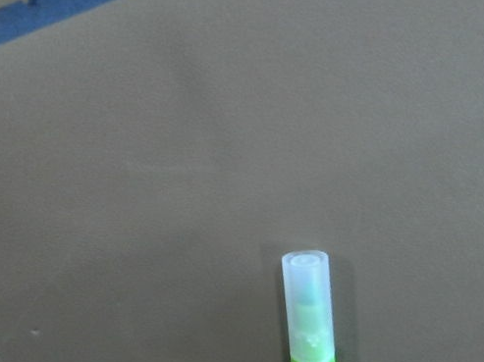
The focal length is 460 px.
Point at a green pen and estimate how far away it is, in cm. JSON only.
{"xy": [305, 268], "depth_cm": 15.2}
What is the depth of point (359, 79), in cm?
15.1
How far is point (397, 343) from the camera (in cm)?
16.9
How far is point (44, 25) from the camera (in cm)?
14.4
